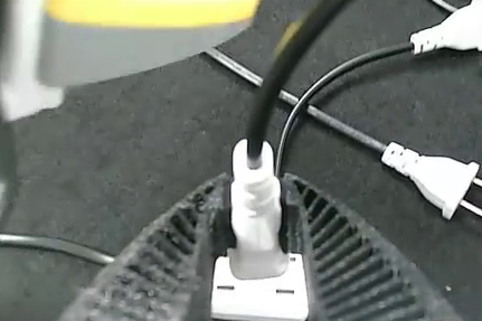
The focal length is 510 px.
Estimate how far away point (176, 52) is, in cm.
13.1
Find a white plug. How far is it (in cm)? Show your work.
Pixel: (256, 220)
Edges: (230, 211), (280, 206)
Size in the image = sqrt((280 - 230)**2 + (211 - 206)**2) = 50 px
Actual size ~ 1.2 cm
Depth = focal length * actual size / size in the image = 510 * 1.2 / 50 = 12.2 cm
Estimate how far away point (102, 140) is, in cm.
24.1
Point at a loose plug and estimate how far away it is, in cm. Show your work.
Pixel: (437, 179)
Edges: (432, 204), (444, 156)
Size in the image = sqrt((444 - 432)**2 + (204 - 156)**2) = 49 px
Actual size ~ 2.1 cm
Depth = focal length * actual size / size in the image = 510 * 2.1 / 49 = 21.9 cm
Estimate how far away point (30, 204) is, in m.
0.226
